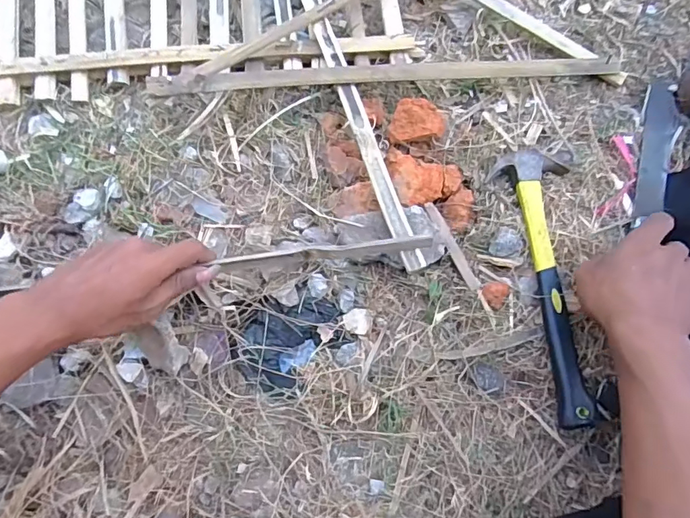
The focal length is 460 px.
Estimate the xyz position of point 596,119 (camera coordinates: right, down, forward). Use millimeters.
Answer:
(273, -151, 504)

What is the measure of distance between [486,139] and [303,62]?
212 mm

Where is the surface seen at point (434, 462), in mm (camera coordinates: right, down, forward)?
(80, 181, 413)

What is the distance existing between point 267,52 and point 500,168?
0.881 feet

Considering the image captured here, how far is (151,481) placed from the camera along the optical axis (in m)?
0.425

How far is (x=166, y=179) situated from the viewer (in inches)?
18.35

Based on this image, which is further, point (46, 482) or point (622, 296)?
point (46, 482)

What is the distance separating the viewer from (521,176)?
467 millimetres

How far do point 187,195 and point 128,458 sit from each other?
25.6 cm

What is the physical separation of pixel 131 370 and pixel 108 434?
2.35 inches

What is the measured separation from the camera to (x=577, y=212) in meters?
0.471

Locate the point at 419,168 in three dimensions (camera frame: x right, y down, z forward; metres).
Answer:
(0.075, -0.091, 0.468)

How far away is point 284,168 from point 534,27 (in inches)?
12.78

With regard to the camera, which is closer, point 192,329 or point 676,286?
point 676,286

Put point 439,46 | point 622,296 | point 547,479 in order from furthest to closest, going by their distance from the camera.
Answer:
1. point 439,46
2. point 547,479
3. point 622,296

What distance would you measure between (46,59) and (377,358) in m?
0.451

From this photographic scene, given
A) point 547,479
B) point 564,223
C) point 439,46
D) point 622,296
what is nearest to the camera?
point 622,296

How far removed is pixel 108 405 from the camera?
43.2cm

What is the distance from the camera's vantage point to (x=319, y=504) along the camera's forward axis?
1.345 feet

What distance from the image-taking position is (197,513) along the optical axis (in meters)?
0.421

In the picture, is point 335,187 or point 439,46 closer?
point 335,187

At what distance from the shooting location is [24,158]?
0.461 metres

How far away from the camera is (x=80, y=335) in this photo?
0.340 m
